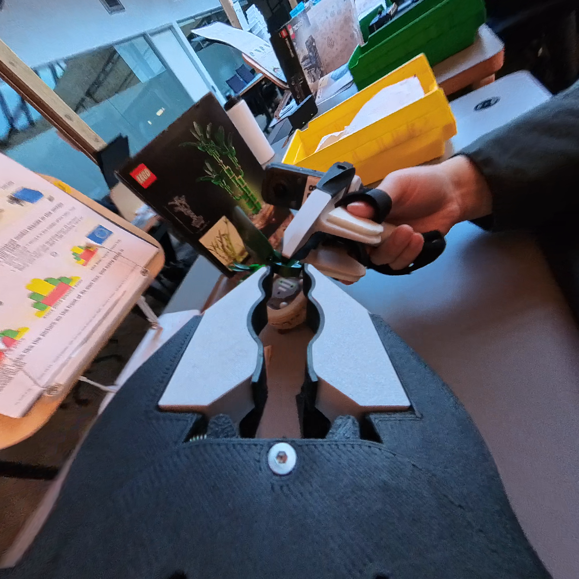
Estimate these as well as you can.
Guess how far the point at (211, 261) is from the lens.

The camera is separated from the point at (211, 261) by 44.7 centimetres.

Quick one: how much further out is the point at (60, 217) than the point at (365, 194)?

The depth of the point at (60, 217) exceeds that of the point at (365, 194) by 19.4 centimetres.

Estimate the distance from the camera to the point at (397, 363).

The camera sees the point at (397, 363) at a depth of 7.5 centimetres.

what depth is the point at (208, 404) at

Relative to the camera, the point at (208, 404) sits at a depth of 6.4 centimetres.

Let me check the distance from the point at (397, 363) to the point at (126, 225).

Going straight from the point at (397, 363) to the point at (126, 225) covers 49.2 centimetres.

